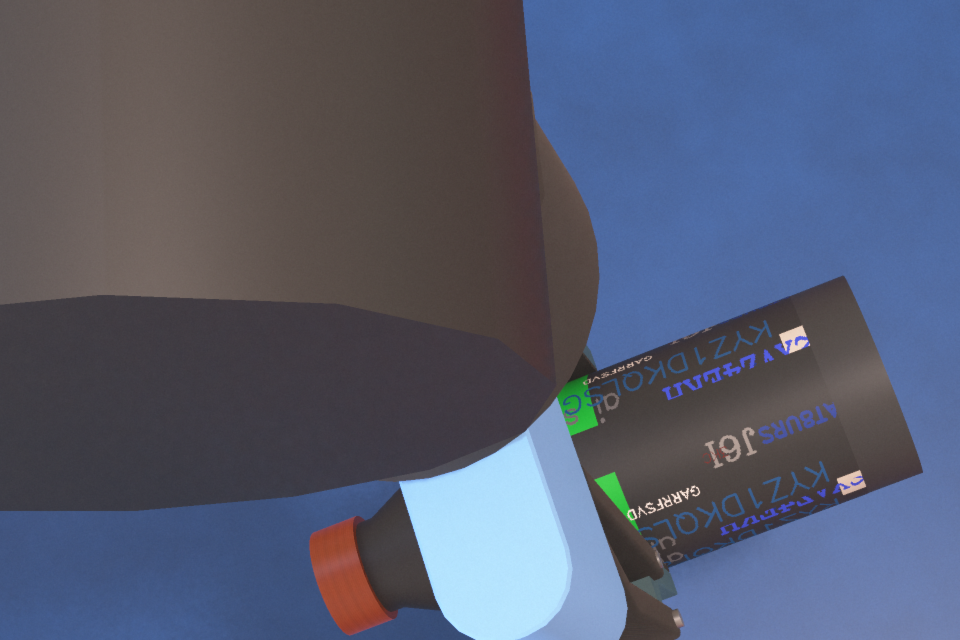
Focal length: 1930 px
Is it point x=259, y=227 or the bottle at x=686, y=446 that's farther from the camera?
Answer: the bottle at x=686, y=446
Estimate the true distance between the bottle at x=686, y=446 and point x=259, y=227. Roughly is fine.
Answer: approximately 32 centimetres
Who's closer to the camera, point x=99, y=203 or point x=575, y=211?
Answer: point x=99, y=203
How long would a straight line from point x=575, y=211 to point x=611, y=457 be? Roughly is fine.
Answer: approximately 18 centimetres
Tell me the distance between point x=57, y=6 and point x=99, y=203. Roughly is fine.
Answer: approximately 2 centimetres
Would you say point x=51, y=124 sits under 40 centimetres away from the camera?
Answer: yep
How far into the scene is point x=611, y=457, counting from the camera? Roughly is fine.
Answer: approximately 49 centimetres
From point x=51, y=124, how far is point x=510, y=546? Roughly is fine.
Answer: approximately 17 centimetres
